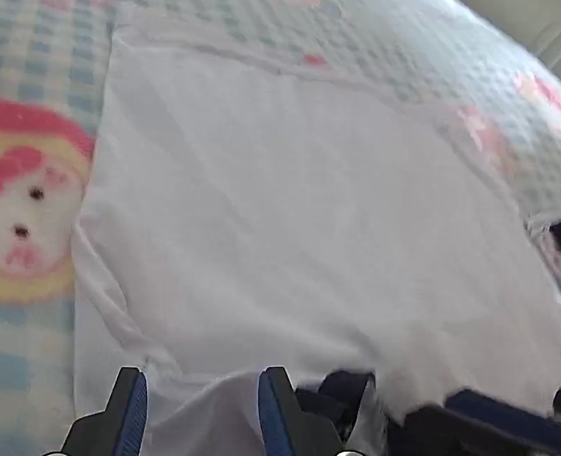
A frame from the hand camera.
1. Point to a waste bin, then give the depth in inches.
Not in this picture.
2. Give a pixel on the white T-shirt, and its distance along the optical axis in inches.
(316, 193), 10.7 inches
